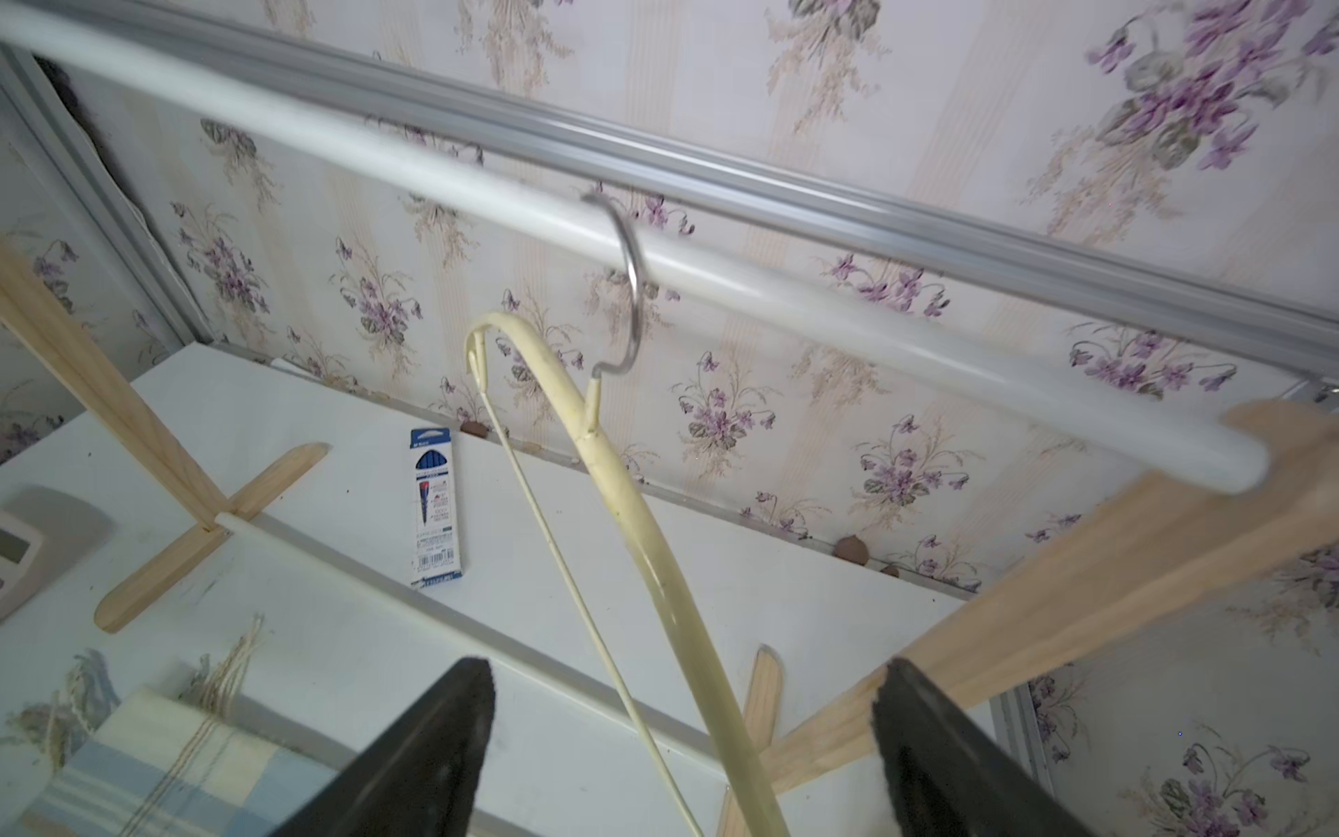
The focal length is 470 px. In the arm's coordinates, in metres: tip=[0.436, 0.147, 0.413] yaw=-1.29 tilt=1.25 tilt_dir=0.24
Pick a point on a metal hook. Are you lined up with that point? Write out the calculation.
Metal hook: at (634, 266)
Going straight down, the gripper lands: below the image
Offset right in the image ≈ -0.019 m
Offset up in the image ≈ 0.079 m
Image right, in the arm's axes = (cos(yaw), sin(yaw)) = (cos(-1.29), sin(-1.29)) = (0.277, -0.961)
Image up, in the arm's axes = (-sin(yaw), cos(yaw)) = (0.961, 0.277)
Move = offset right × image right + offset up × image up = -0.019 × (0.277, -0.961) + 0.079 × (0.961, 0.277) = (0.071, 0.040) m
Goal = tip + move = (0.436, 0.147) + (0.071, 0.040) = (0.507, 0.187) m
Distance to move = √(0.071² + 0.040²) = 0.081 m
Lined up (within 0.02 m)? 0.081 ≥ 0.02, so no
